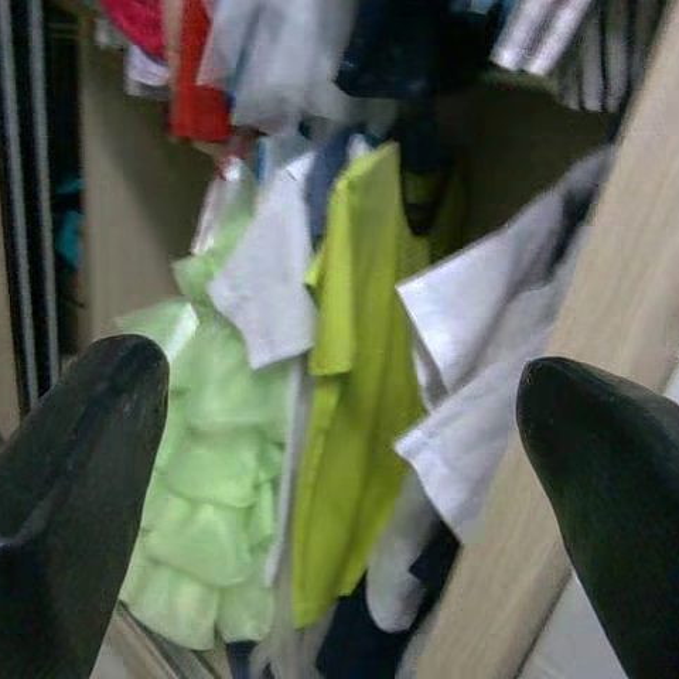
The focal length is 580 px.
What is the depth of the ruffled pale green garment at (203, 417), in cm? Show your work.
Real size ~ 45.6 cm
Edge pixels: (203, 252), (205, 648)
Size in pixels = sqrt((205 - 203)**2 + (648 - 252)**2) = 396 px
Depth = focal length * real size / size in pixels = 580 * 45.6 / 396 = 66.8 cm
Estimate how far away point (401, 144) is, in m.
0.566
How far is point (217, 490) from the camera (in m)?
0.623
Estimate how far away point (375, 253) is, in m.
0.562
